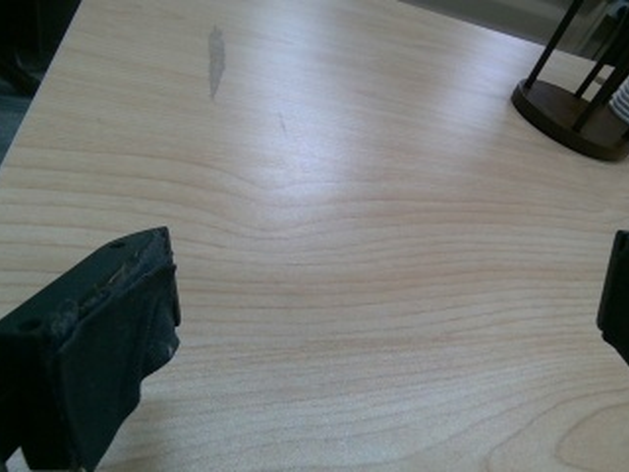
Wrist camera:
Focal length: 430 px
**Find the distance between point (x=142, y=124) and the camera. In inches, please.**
7.5

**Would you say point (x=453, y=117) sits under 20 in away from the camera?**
Yes.

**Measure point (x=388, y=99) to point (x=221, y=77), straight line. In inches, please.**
4.3

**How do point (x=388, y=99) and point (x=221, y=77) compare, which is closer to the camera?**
point (x=221, y=77)

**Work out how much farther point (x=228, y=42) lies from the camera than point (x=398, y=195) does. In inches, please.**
2.6

